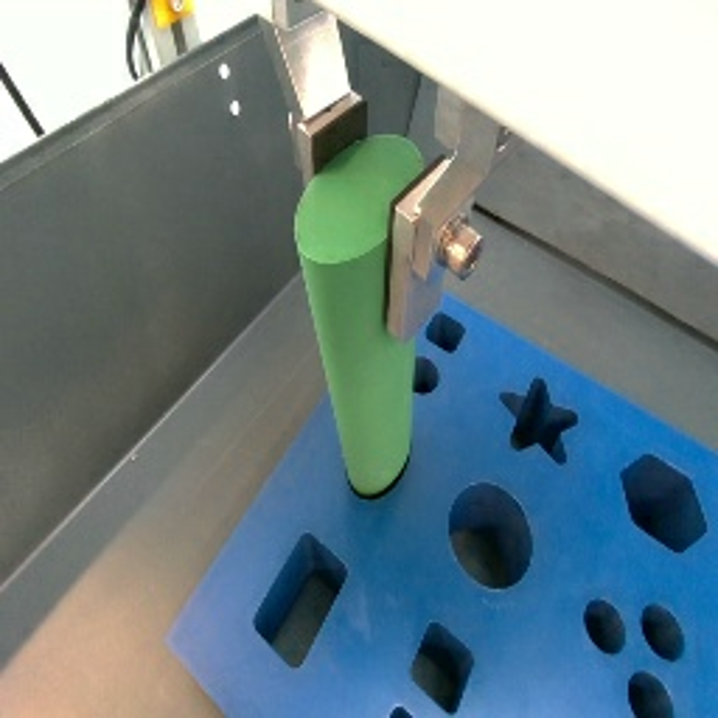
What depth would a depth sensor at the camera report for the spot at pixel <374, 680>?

Approx. 7.6 in.

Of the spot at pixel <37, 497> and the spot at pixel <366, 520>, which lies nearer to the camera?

The spot at pixel <366, 520>.

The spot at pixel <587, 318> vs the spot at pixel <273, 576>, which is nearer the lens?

The spot at pixel <273, 576>.

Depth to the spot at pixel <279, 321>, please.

Approx. 14.4 in.

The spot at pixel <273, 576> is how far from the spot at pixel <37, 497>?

Approx. 6.4 in.

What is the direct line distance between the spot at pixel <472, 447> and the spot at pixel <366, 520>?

Approx. 2.8 in.

